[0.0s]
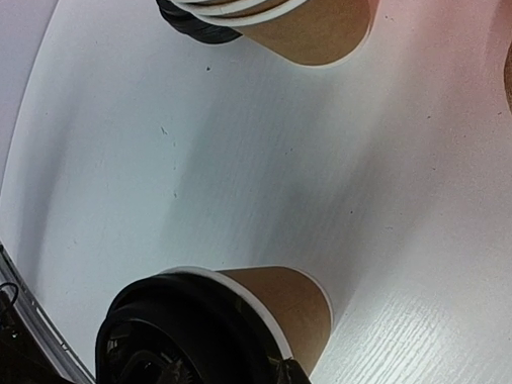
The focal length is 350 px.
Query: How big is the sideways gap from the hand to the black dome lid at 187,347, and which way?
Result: left 15 mm
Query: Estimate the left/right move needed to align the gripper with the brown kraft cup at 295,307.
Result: right 30 mm
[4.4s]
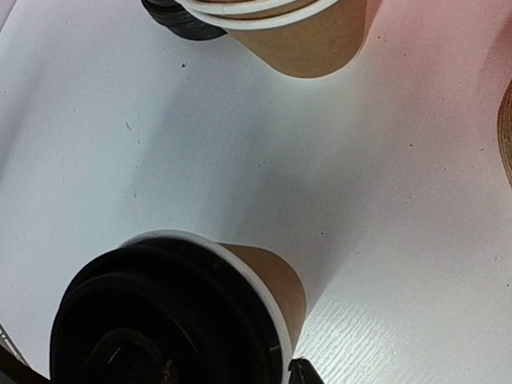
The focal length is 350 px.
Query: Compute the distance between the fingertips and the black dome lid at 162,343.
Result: 23 mm
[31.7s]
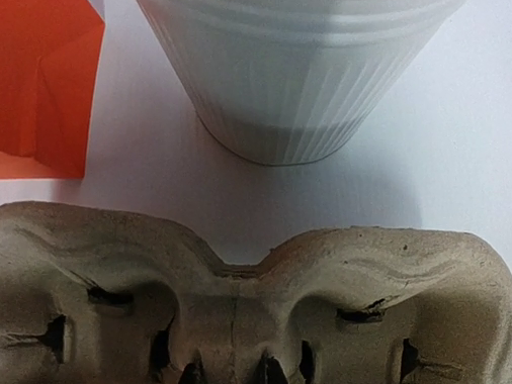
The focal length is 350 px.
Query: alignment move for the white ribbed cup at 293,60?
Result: right 13 mm, up 84 mm
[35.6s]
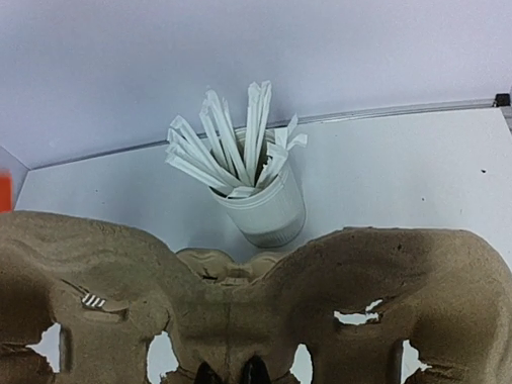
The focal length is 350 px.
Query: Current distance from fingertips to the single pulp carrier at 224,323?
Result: 20 mm
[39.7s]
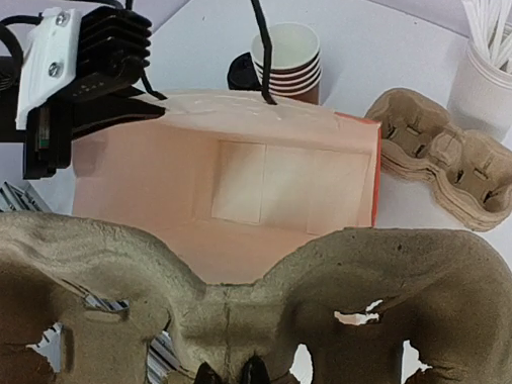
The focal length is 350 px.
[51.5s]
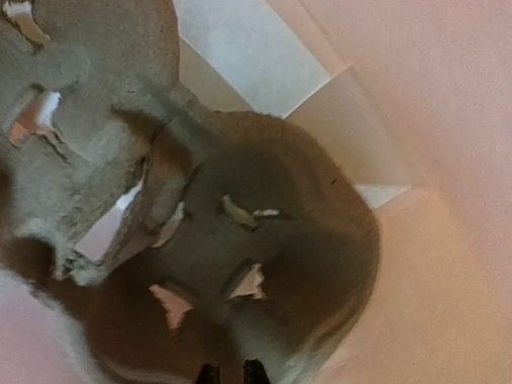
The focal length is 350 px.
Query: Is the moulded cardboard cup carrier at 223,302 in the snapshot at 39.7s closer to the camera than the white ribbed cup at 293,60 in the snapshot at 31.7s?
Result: no
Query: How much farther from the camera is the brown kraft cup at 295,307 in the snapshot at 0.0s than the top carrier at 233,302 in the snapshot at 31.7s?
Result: 68 mm
